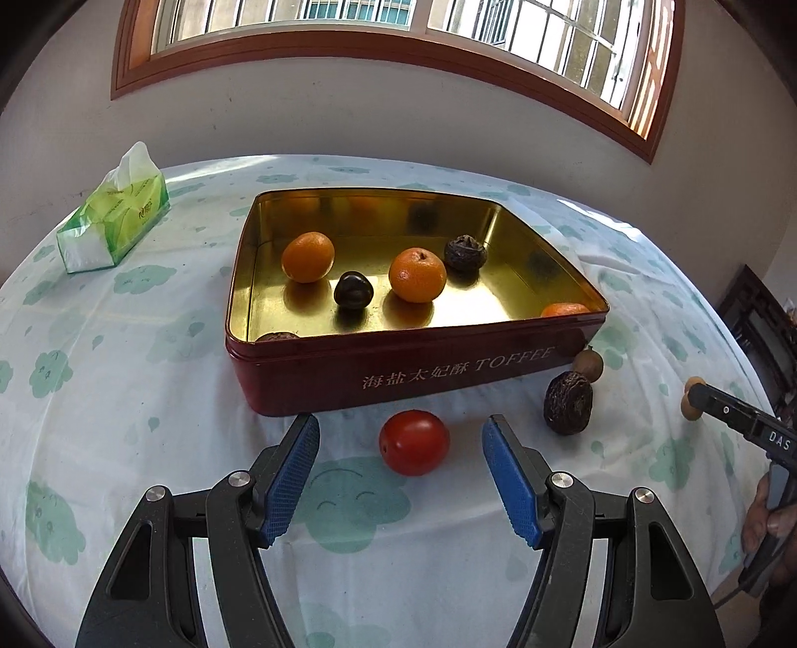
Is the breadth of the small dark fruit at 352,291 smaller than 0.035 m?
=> Yes.
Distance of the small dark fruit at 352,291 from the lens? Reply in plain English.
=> Somewhere near 0.189 m.
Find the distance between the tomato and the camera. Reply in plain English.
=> It's 0.100 m away.
